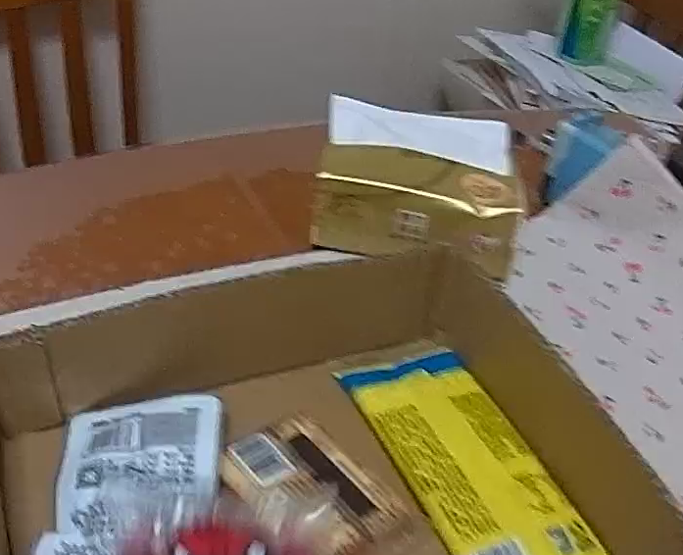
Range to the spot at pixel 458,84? Roughly 53.8 in from the viewpoint.
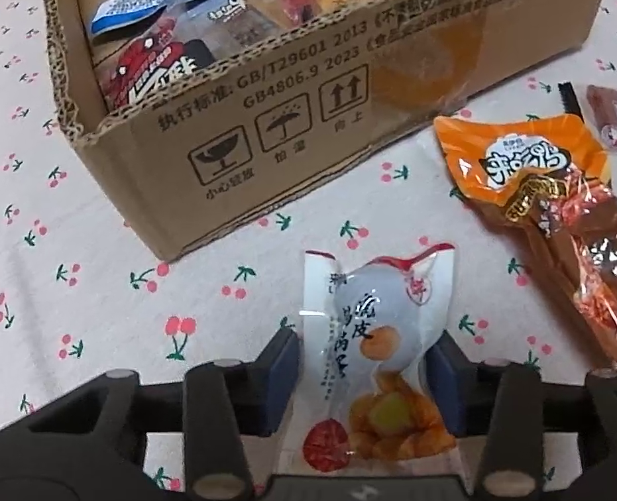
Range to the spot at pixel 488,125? Roughly 8.1 in from the viewpoint.
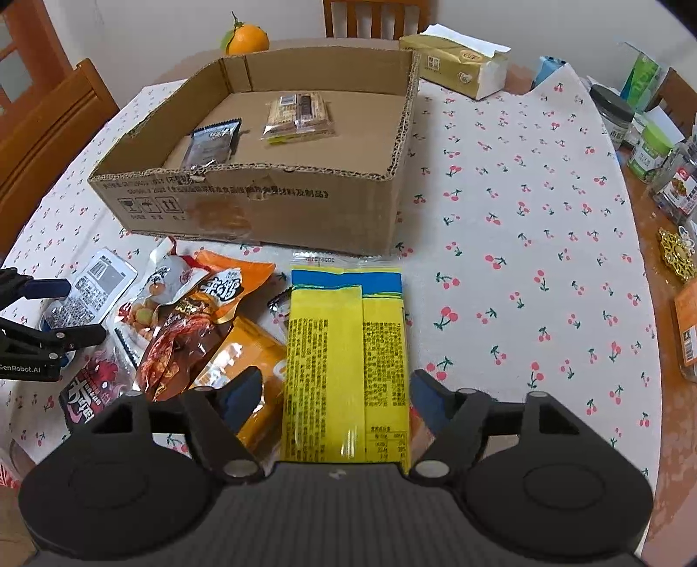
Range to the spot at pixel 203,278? Roughly 8.8 in from the viewpoint.
